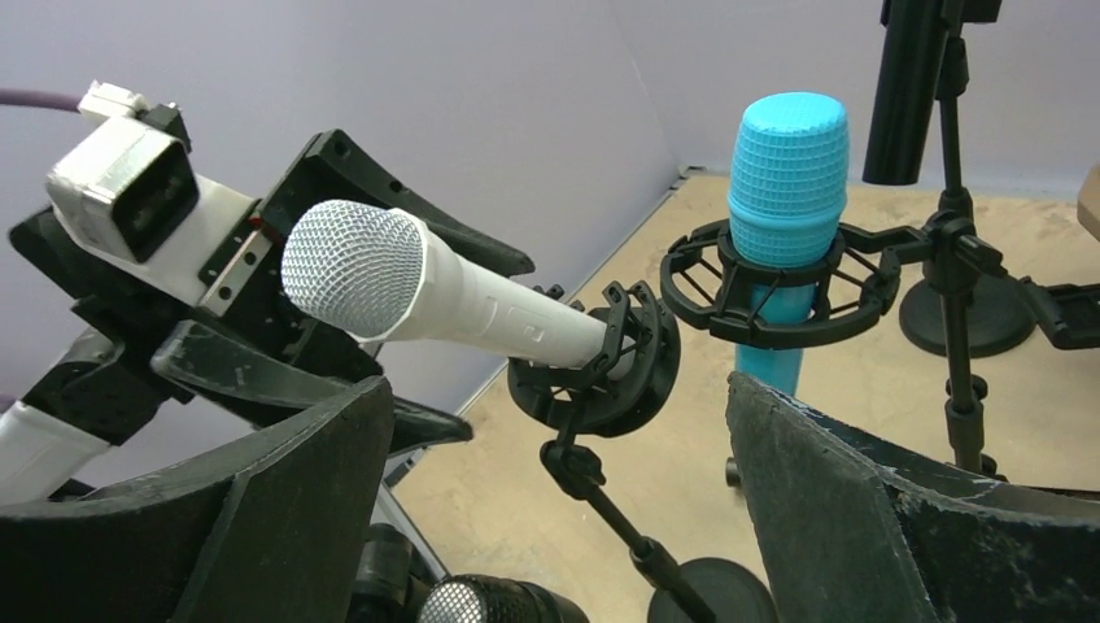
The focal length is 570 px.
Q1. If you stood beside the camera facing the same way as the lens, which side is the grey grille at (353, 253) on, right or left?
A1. left

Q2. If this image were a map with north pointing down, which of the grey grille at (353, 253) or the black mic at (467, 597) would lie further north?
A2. the black mic

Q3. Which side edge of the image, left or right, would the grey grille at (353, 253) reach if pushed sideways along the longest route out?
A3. right

